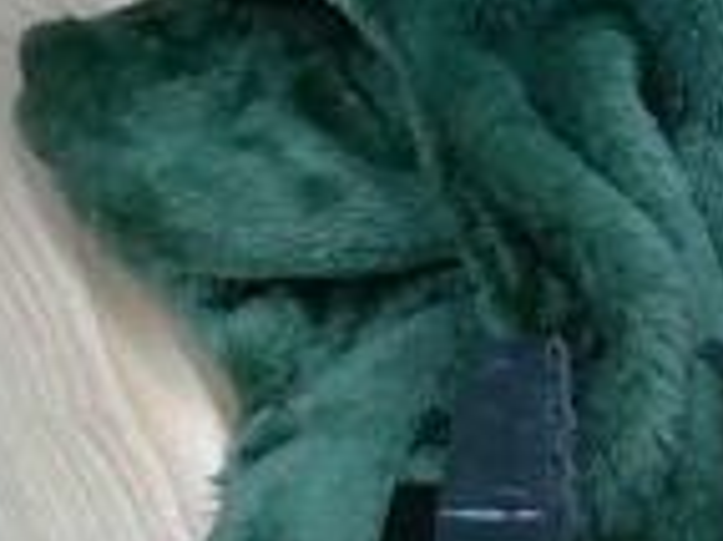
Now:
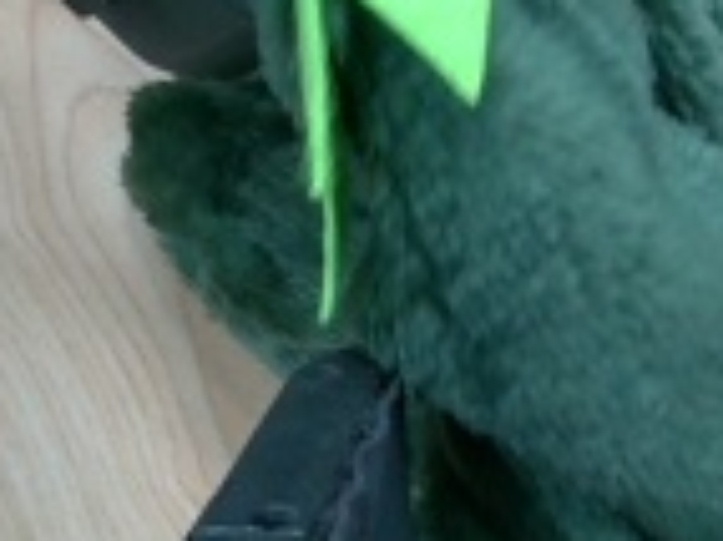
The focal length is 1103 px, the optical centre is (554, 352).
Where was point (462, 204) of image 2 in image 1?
moved
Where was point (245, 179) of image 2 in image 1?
[128, 111]
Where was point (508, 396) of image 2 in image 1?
moved
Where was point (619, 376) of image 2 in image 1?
moved
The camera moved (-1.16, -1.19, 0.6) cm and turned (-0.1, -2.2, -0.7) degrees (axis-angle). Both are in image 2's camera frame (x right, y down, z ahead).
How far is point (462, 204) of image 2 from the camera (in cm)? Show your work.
In image 1: it moved, so can't triangulate
Depth by eye ≈ 9.9 cm
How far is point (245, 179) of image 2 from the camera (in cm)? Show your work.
In image 1: (128, 111)
Lens distortion: small
Corrected for the turn = (128, 111) rotated by (0.1, 2.2, 0.7) degrees = (179, 107)
Parallax in y = 107 − 179 = -72 px
Pixels from centre = 107 − 352 = -245 px
Depth = (focal length × move down − pixels from centre × move ahead) ÷ parallax = (1103 × (-1.19) − (-245) × 0.6) ÷ (-72) = (-1312.57 − (-147)) ÷ (-72) = -1165.57 ÷ (-72) = 16.2 cm
